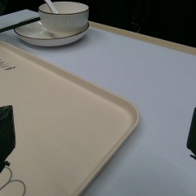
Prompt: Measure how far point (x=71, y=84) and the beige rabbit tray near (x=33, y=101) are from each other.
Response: 6.8 cm.

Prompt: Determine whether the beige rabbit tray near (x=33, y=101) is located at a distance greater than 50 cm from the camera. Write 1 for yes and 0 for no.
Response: 0

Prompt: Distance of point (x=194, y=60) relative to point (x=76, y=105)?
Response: 26.1 cm.

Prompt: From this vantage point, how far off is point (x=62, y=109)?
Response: 24.6 cm.

